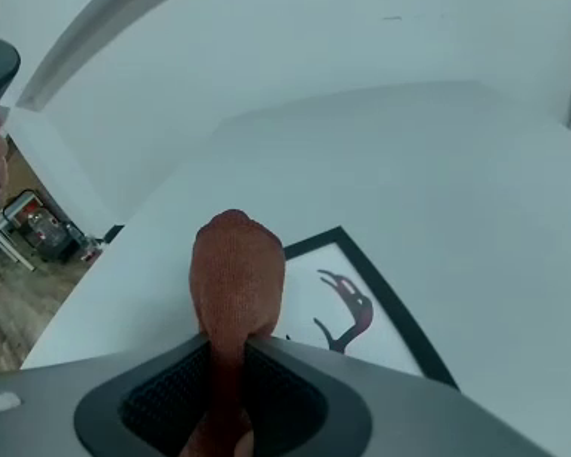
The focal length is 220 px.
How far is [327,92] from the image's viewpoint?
80.2cm

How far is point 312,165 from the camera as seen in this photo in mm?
377

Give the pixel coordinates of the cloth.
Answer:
(236, 275)

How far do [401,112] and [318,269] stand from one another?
0.50m

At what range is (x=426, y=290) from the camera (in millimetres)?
181

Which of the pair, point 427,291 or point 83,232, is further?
point 83,232

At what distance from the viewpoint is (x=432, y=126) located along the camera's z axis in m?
0.42

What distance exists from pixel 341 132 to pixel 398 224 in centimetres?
29.4

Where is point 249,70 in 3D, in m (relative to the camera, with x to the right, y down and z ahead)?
(-0.116, -0.625, 0.770)

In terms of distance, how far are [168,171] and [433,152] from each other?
4.188 feet

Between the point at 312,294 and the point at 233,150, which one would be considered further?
the point at 233,150

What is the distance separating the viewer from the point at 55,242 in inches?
58.37

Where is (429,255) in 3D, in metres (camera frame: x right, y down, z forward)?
(0.139, 0.026, 0.205)

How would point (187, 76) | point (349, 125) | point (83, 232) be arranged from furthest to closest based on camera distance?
point (83, 232), point (187, 76), point (349, 125)

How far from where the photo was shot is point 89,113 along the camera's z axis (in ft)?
3.04

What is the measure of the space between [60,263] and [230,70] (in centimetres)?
241.7

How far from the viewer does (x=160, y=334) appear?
0.18 meters

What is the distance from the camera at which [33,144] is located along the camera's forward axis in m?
0.91
